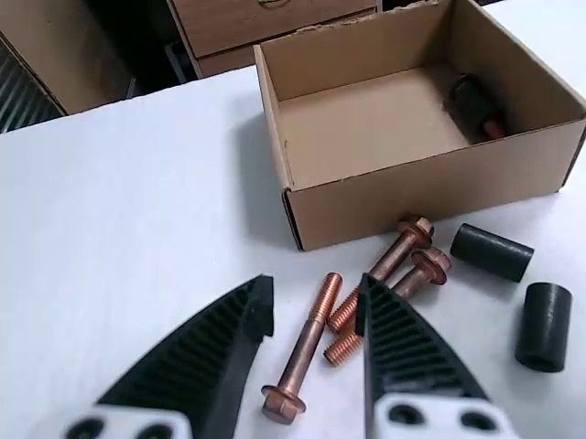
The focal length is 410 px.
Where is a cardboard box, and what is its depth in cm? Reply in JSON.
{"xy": [371, 150], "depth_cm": 28.1}
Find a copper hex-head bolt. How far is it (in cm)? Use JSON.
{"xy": [416, 229], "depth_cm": 21.4}
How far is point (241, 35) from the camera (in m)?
1.115
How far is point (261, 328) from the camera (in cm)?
12.6
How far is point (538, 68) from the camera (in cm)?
22.4
